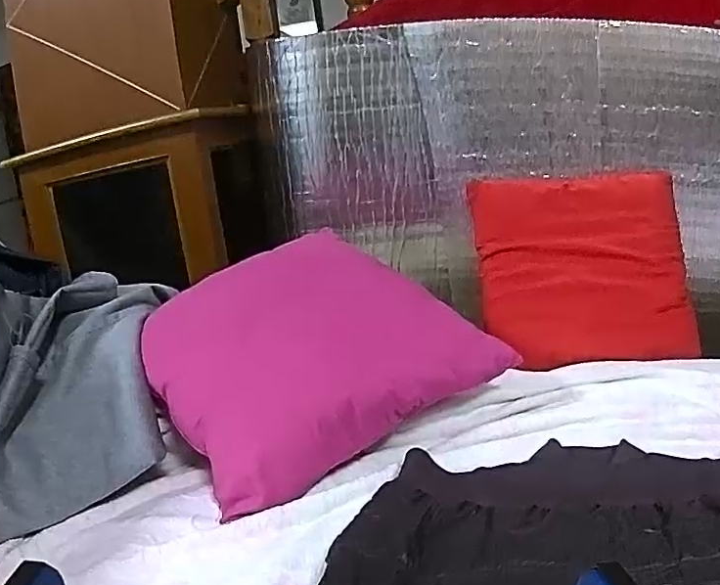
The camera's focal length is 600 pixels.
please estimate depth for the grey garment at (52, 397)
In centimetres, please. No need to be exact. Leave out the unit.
72
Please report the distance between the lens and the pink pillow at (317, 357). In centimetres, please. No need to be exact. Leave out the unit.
69
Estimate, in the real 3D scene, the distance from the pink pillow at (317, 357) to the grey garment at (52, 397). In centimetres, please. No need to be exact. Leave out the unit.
37
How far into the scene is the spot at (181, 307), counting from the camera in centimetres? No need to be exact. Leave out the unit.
77
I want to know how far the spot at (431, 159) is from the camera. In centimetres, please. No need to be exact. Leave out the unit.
118
